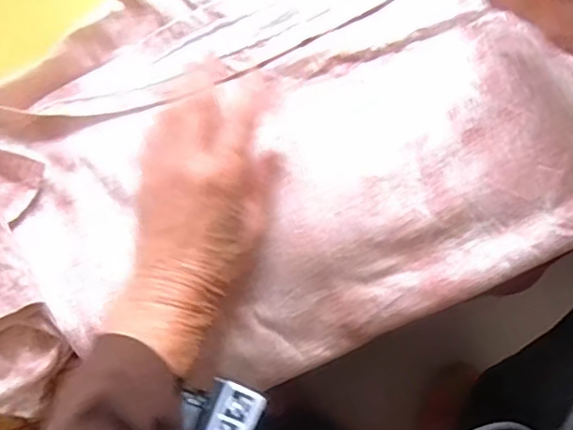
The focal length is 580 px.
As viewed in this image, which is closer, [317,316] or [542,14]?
[542,14]

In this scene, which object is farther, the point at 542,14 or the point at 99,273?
the point at 99,273

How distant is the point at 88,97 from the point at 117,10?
68 mm

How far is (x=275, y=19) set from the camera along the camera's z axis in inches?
16.94

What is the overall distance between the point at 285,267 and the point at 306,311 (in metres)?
0.03

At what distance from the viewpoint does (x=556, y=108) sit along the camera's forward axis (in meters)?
0.39

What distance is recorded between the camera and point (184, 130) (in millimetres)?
363

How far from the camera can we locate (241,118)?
14.18 inches

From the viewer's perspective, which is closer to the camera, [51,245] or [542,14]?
[542,14]

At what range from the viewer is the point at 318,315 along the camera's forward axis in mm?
394

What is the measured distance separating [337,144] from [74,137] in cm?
17.7

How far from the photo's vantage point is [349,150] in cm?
39.3

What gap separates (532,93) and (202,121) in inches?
8.67

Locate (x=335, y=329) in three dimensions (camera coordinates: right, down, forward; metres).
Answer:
(0.036, 0.080, 0.397)

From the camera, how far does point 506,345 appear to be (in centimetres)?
73.0

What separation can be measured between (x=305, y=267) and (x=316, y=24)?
0.567 ft

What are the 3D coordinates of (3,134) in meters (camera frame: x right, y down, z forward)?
(-0.184, -0.051, 0.417)

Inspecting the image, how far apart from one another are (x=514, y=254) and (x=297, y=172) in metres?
0.16

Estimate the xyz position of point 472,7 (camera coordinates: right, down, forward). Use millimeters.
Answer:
(136, -148, 419)

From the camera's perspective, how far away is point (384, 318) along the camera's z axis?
394 millimetres

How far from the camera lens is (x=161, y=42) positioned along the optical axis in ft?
1.43
